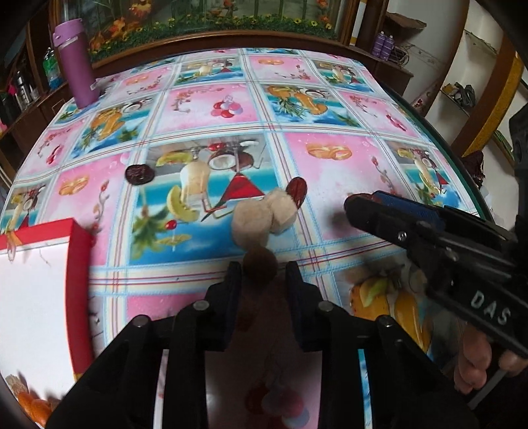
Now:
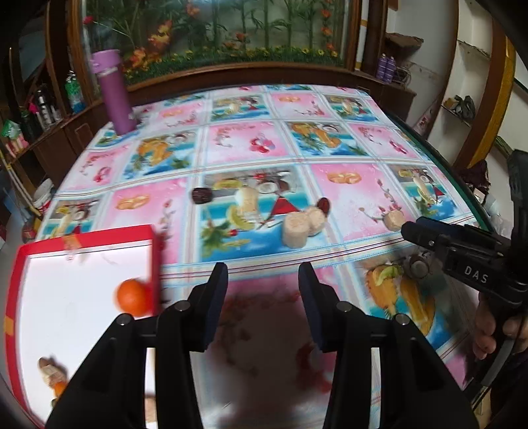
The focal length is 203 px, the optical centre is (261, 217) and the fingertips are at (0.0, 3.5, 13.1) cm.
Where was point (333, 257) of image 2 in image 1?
[306, 264]
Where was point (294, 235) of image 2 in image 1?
[245, 234]
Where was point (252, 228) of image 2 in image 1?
[195, 218]
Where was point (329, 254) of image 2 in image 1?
[300, 260]
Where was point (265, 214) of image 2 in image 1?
[214, 199]
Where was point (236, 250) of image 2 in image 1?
[171, 250]
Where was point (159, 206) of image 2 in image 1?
[97, 190]
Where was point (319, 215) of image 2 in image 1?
[288, 204]
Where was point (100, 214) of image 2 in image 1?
[44, 202]
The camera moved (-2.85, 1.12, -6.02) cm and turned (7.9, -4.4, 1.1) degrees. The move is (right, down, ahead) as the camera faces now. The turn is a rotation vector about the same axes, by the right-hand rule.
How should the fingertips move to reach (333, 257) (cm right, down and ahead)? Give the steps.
Match in image 1: (306, 264)
Lens distortion: small
Corrected for the turn = (306, 264) rotated by (-7.9, 4.4, -1.1) degrees = (326, 295)
Shift in y = 295 - 257 = 38 px
Pixels from centre = 295 - 217 = 78 px
Depth = (focal length × move down - pixels from centre × move ahead) / shift = (203 × 1.12 - 78 × (-6.02)) / 38 = (227.36 - (-469.56)) / 38 = 696.92 / 38 = 18.3 cm
Right of the camera ≈ 6.9 cm
Down from the camera ≈ 3.8 cm
From the fingertips = (right, down, depth) - fingertips = (6.9, 3.8, 18.3) - (0.0, 3.5, 13.1) = (6.9, 0.3, 5.2) cm
Between the fingers? no
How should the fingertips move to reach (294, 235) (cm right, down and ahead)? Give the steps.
Match in image 1: (245, 234)
Lens distortion: small
Corrected for the turn = (245, 234) rotated by (-7.9, 4.4, -1.1) degrees = (261, 263)
Shift in x = 261 - 294 = -33 px
Pixels from centre = 261 - 261 = 0 px
Depth = (focal length × move right - pixels from centre × move ahead) / shift = (203 × (-2.85) - 0 × (-6.02)) / (-33) = (-578.55 - 0) / (-33) = -578.55 / (-33) = 17.5 cm
Right of the camera = (x - centre x) × depth / focal length = (294 - 261) × 17.5 / 203 = 2.8 cm
Down from the camera = (y - centre y) × depth / focal length = (235 - 217) × 17.5 / 203 = 1.6 cm
From the fingertips = (right, down, depth) - fingertips = (2.8, 1.6, 17.5) - (0.0, 3.5, 13.1) = (2.8, -1.9, 4.4) cm
Between the fingers? no
